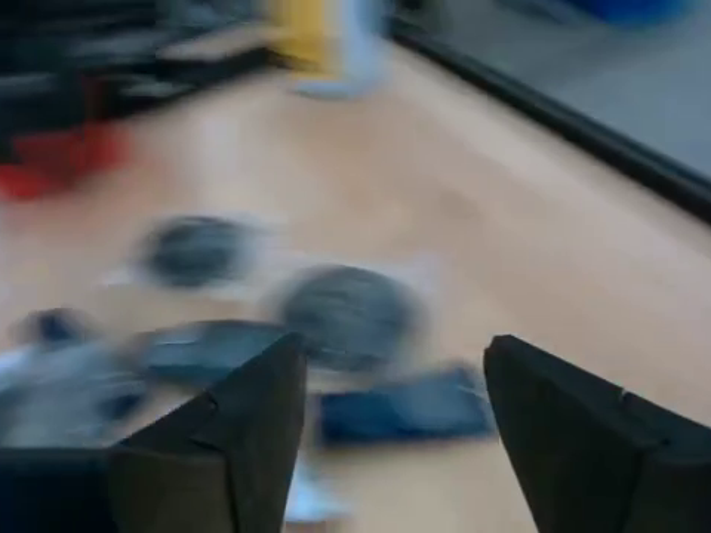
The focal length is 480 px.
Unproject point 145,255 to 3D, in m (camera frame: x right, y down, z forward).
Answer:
(-0.178, -0.009, 0.407)

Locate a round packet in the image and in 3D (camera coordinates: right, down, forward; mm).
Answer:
(345,314), at (-6, 30, 303)

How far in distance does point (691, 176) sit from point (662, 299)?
0.383 feet

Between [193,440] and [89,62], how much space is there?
0.791 feet

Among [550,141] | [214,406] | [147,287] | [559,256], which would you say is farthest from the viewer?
[550,141]

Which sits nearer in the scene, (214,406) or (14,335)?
(214,406)

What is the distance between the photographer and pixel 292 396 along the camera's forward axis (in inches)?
3.52

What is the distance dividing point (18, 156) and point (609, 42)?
9.121 feet

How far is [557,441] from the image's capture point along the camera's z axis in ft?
0.253

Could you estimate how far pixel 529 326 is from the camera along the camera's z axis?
0.987ft

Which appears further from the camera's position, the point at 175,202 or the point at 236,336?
the point at 175,202

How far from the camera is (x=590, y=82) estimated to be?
85.00 inches

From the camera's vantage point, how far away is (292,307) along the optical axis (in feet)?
1.066

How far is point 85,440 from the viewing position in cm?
27.7

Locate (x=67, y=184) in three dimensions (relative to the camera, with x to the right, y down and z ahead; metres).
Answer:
(-0.307, -0.088, 0.509)

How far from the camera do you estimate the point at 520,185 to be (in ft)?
1.325

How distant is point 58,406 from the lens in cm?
28.5

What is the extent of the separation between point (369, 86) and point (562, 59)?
2.197 m
